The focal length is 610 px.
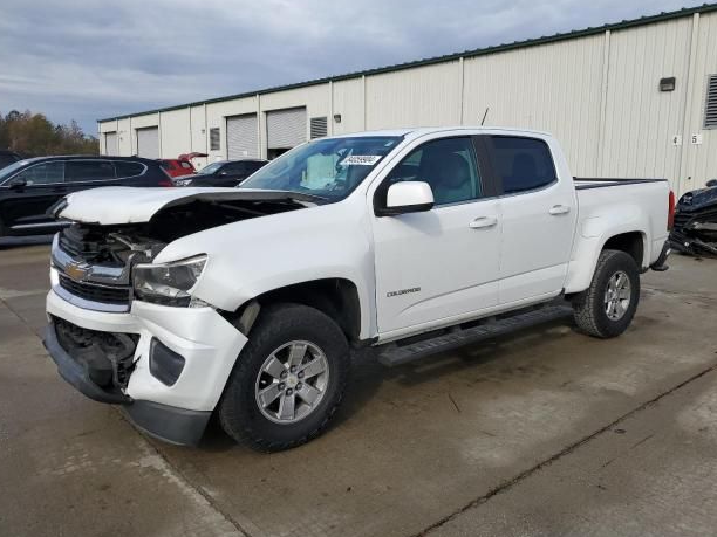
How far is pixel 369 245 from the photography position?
3.65m

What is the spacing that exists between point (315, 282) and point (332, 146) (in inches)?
56.9

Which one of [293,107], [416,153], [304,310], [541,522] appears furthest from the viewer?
[293,107]

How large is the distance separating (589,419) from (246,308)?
7.62 feet

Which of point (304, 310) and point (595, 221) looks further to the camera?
point (595, 221)

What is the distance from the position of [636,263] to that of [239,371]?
432 cm

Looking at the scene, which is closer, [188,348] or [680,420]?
[188,348]

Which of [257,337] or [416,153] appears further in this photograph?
[416,153]

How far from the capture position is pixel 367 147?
4.22m

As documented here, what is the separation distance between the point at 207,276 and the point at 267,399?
0.78 m

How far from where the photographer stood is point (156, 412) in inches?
121

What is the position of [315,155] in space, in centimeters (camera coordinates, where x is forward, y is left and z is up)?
(461, 32, 85)

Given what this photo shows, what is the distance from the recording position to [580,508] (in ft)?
9.50

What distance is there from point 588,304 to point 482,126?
6.34ft

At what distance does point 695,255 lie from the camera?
10803 millimetres

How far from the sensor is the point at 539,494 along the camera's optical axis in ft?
9.93

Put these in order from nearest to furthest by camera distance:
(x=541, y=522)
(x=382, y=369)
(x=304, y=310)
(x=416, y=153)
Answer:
(x=541, y=522)
(x=304, y=310)
(x=416, y=153)
(x=382, y=369)

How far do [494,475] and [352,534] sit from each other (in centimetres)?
90

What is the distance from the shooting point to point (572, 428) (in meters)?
3.77

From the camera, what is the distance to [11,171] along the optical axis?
11710 millimetres

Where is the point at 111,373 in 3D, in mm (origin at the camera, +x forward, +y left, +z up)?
(3194, 1281, -548)

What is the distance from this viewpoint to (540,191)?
16.0 ft

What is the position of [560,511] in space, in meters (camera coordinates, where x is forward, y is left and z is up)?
(2.87, -0.95, -1.14)
